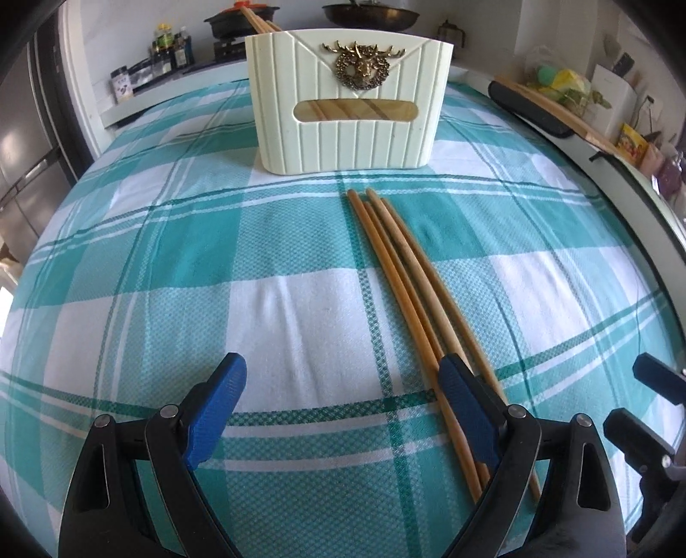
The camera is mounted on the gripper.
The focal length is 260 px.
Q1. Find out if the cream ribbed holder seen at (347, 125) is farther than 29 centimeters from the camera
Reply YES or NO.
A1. NO

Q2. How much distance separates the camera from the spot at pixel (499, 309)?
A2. 14 centimeters

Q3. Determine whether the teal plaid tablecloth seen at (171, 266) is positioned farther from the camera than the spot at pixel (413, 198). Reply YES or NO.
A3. NO

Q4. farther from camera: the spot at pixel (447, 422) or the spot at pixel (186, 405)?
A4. the spot at pixel (447, 422)

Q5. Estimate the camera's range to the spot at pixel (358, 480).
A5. 9 centimeters

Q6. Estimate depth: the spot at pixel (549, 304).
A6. 14 centimeters

